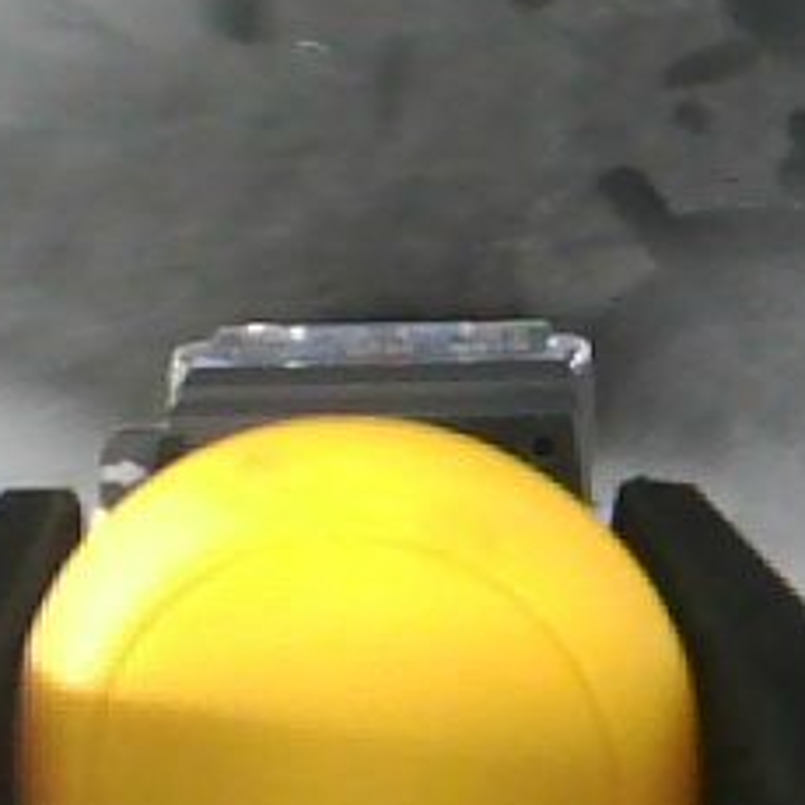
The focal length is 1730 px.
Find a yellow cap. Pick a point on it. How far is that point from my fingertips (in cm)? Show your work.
Where the fingertips would meet: pixel (345, 618), depth ≈ 12.0 cm
Yellow cap: pixel (355, 747), depth ≈ 9.4 cm
Forward = object depth − fingertip depth = 9.4 − 12.0 = -2.6 cm
Right of the fingertips ≈ 0.0 cm
Down from the fingertips ≈ 0.0 cm
Total distance = √(forward² + right² + down²) = √((-2.6)² + 0.0² + 0.0²) = 2.6 cm
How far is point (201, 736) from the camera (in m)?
0.09
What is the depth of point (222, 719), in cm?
9.4
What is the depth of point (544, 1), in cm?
17.8
